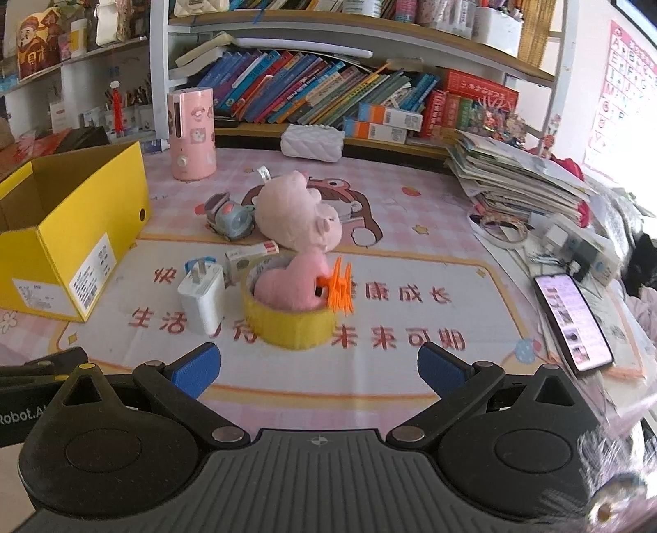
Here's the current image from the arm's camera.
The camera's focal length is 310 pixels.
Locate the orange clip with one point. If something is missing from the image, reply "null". [341, 287]
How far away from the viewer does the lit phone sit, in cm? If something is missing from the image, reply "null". 27.9 centimetres.
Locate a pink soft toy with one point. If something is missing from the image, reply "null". [288, 283]
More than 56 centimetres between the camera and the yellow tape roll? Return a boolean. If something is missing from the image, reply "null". false
